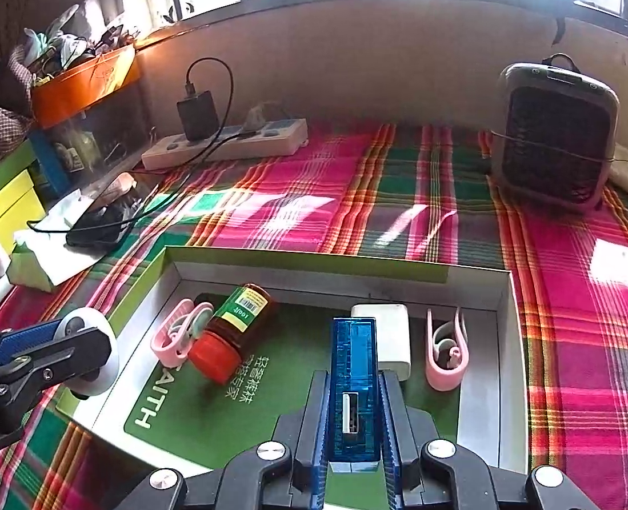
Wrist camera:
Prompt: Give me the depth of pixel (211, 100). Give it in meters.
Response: Approximately 0.465 meters

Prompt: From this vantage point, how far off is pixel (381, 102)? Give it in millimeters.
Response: Approximately 469 millimeters

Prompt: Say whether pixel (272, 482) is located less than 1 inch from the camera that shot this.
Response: No

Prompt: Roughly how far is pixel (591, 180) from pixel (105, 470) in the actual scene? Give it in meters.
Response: Approximately 0.429 meters

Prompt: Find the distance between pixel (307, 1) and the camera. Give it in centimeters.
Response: Approximately 40.9 centimeters

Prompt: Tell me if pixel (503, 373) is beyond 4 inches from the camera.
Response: Yes

